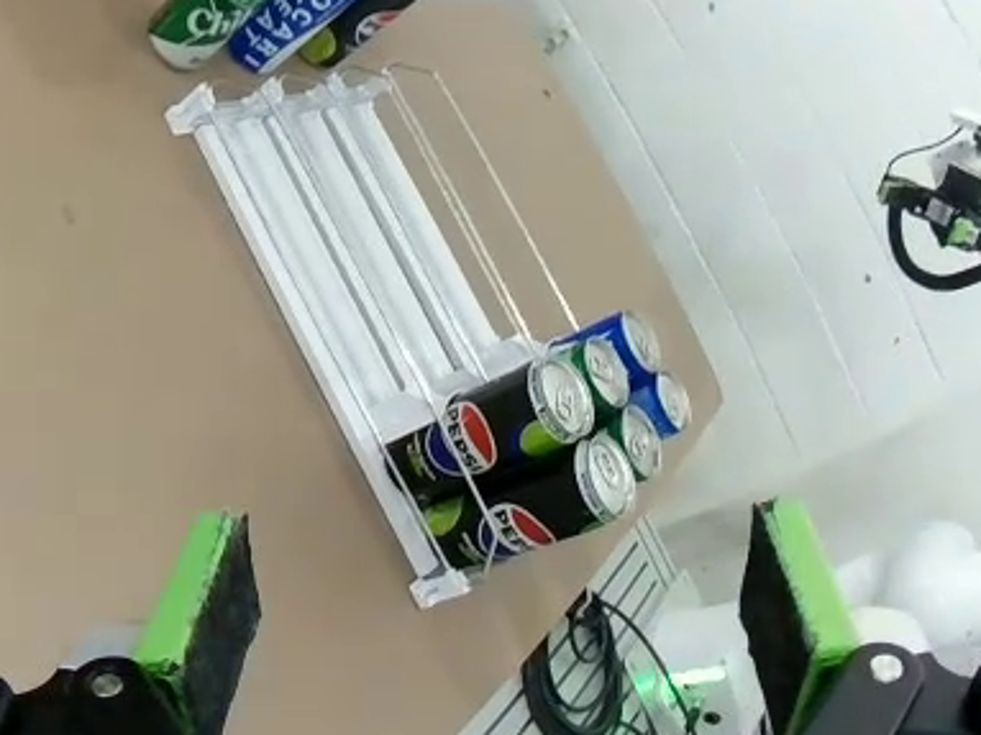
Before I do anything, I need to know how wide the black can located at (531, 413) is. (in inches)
2.0 in
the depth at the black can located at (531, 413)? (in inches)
20.9 in
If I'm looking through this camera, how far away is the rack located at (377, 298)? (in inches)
27.1 in
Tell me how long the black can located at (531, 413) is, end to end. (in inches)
5.4 in
